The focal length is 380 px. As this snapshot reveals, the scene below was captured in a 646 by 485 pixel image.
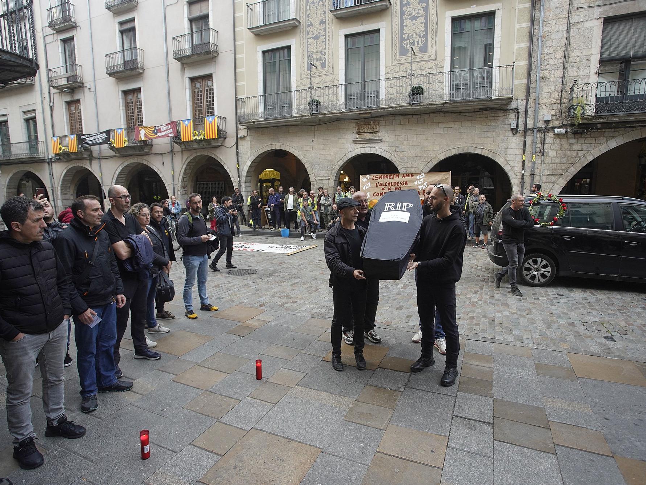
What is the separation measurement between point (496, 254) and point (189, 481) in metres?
6.93

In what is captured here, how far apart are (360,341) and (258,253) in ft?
27.2

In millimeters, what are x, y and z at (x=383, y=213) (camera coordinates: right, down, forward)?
(636, -310, 3958)

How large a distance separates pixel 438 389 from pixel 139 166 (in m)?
22.0

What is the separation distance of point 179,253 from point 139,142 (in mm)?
10134

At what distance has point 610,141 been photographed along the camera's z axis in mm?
12116

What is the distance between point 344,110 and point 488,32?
583 cm

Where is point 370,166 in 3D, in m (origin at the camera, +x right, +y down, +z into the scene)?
(2.45, -3.89, 19.30)

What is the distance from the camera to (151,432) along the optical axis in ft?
10.5

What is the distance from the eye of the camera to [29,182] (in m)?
27.2

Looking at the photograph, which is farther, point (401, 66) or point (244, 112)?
point (244, 112)

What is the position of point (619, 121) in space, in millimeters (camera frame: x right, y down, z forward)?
(9300, -3793, 11703)

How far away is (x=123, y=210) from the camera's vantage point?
4.28 m

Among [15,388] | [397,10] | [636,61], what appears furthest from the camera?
[397,10]

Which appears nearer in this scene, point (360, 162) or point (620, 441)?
point (620, 441)

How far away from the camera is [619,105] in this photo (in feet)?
38.9

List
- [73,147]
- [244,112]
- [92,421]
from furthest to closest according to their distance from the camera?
[73,147], [244,112], [92,421]

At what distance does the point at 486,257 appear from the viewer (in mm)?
10610

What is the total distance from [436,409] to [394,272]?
1.32 metres

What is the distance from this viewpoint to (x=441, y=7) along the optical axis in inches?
539

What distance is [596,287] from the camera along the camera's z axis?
7350 mm

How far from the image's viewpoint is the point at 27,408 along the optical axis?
2898 millimetres

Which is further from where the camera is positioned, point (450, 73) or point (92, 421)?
point (450, 73)
